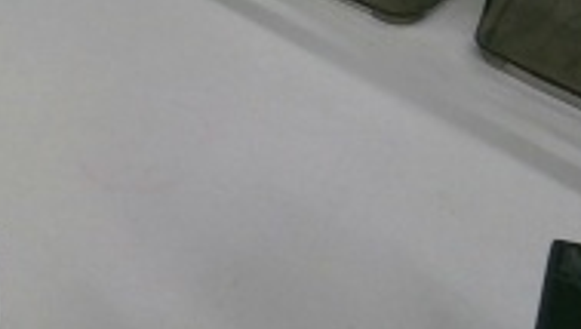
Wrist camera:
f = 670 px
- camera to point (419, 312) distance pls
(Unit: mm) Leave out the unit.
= 156
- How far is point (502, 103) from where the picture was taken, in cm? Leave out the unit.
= 20.9
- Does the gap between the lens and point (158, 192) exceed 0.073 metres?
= yes
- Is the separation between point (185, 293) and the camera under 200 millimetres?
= yes
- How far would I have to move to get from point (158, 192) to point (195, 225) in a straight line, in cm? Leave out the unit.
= 1.6
